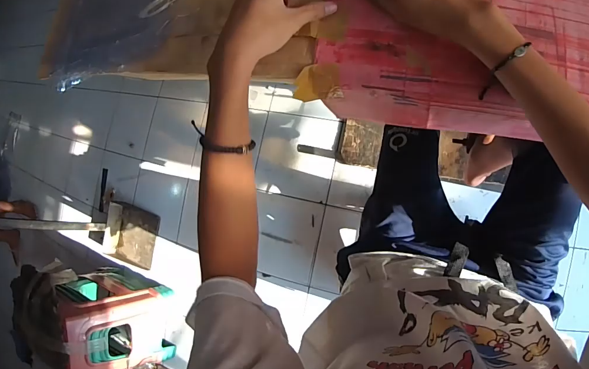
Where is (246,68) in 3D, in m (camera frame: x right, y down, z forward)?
(-0.046, -0.106, 0.321)

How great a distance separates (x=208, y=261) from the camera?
37.8 centimetres

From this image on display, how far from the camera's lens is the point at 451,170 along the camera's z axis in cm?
110.6

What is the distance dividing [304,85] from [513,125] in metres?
0.242

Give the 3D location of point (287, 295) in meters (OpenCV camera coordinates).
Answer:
(-0.030, 0.387, 1.219)

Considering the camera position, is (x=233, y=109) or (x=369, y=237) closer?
(x=233, y=109)

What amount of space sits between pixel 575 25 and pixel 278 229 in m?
1.122

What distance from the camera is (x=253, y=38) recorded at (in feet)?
1.034

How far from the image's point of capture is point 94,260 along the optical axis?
1.542m

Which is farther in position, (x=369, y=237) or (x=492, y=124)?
(x=369, y=237)

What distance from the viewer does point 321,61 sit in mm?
360

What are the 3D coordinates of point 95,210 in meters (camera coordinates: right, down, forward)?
(-0.989, 0.145, 1.590)

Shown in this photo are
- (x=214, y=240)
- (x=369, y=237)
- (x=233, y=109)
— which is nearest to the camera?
(x=233, y=109)

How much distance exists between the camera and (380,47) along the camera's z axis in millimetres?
340

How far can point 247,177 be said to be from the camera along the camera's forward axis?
360mm

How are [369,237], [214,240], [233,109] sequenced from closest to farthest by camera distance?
[233,109], [214,240], [369,237]

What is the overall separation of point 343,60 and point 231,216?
195 millimetres

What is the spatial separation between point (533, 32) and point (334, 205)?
0.970 metres

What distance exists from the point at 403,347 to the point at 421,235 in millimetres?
225

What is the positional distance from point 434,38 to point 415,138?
0.299 meters

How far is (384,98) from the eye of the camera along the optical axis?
38.4cm

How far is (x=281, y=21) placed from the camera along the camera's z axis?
0.330m
